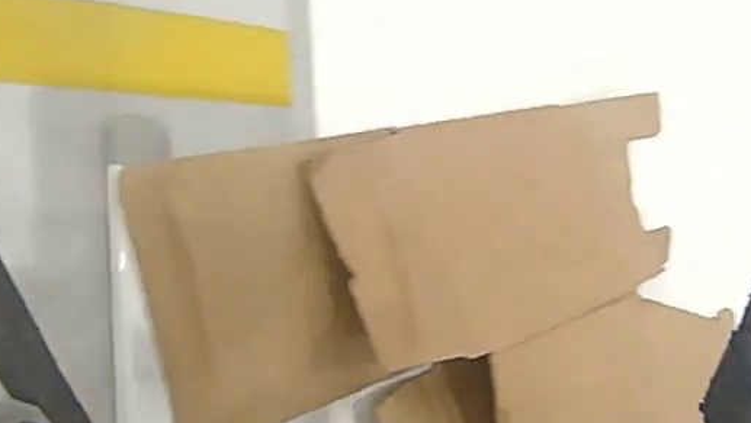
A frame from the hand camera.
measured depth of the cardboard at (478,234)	225 millimetres
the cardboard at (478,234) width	75 millimetres
